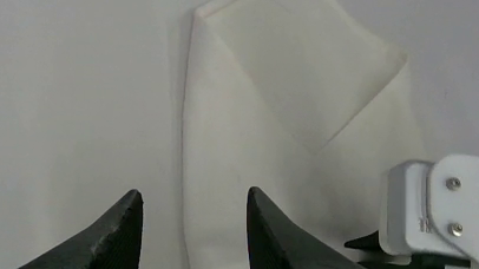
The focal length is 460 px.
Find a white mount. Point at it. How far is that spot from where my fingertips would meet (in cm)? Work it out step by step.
Where the fingertips would meet: pixel (190, 199), depth ≈ 14.9 cm
White mount: pixel (443, 210), depth ≈ 19.7 cm
Forward = object depth − fingertip depth = 19.7 − 14.9 = 4.8 cm
Right of the fingertips ≈ 10.8 cm
Down from the fingertips ≈ 1.1 cm
Straight-line distance = √(forward² + right² + down²) = √(4.8² + 10.8² + 1.1²) = 11.9 cm
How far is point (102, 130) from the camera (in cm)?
34.1
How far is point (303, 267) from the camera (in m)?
0.088
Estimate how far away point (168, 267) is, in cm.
31.6
